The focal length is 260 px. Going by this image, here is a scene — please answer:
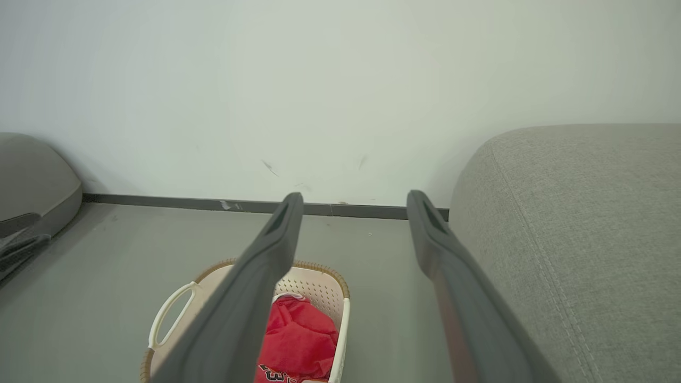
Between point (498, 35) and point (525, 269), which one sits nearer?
point (525, 269)

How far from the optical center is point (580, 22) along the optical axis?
1.236 feet

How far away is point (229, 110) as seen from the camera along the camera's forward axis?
24.01 inches

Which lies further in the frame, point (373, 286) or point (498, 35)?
point (373, 286)

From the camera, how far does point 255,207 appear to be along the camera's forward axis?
808 millimetres

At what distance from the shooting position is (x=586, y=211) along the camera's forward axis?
23.5 centimetres

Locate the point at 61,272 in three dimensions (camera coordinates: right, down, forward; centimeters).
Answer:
(-79.3, 24.0, 71.2)

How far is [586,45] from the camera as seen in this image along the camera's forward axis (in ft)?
1.292

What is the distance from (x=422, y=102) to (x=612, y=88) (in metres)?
0.310

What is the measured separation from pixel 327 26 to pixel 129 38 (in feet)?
1.434

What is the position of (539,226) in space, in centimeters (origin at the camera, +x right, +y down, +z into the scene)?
(19.1, 3.6, 24.9)

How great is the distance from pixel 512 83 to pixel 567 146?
193mm

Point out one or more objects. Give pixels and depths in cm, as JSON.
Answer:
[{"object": "seat", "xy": [575, 234], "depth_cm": 22.5}, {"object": "clothing", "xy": [298, 340], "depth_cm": 41.3}, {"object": "basket", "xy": [319, 281], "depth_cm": 47.5}]

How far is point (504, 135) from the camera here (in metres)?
0.390

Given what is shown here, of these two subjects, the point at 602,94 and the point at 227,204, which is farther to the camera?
the point at 227,204

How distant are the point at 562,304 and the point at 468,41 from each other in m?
0.404

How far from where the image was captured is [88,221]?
886mm

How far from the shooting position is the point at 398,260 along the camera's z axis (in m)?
0.627
